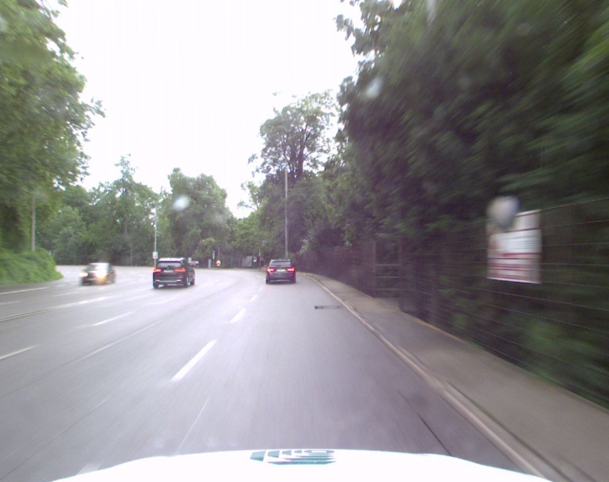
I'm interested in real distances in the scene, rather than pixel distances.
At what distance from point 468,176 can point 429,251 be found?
6.21ft

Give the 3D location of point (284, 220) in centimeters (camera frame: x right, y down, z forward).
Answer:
(-227, -217, 5707)

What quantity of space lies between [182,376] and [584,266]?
5673mm

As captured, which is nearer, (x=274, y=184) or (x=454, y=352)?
(x=454, y=352)

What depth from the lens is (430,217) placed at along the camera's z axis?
10025mm

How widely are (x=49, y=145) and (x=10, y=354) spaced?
103ft

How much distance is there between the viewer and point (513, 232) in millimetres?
6724

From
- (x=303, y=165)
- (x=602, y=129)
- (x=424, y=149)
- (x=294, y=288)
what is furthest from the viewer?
(x=303, y=165)

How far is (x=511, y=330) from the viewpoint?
7.97 metres

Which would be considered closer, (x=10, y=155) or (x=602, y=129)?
(x=602, y=129)

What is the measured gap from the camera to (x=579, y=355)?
627 cm

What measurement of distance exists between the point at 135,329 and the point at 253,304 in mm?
5722

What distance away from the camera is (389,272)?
60.8ft

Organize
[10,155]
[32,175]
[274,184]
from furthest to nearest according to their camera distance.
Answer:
[274,184] > [32,175] > [10,155]

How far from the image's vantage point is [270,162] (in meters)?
59.7

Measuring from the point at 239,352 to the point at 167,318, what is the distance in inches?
215

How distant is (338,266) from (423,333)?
2049 cm

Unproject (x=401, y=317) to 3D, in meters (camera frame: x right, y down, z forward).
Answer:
(2.16, 1.70, 11.63)

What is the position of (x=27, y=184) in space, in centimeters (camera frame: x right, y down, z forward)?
(-1889, -378, 3471)

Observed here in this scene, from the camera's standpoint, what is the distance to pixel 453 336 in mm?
8869

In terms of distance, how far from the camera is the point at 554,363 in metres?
6.47

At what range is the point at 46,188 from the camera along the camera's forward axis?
145ft
